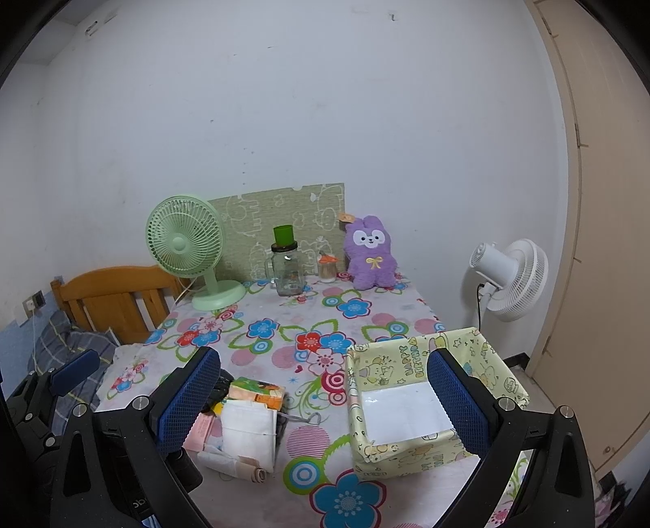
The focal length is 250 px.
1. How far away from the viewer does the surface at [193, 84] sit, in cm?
Depth: 57.5 cm.
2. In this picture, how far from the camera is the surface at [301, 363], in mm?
Roughly 425 mm.
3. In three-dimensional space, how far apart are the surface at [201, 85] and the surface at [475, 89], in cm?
~92.9 cm
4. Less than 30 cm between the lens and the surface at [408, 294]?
no
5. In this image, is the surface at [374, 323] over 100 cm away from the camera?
no
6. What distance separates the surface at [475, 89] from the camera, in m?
Somewhere near 0.612 m.
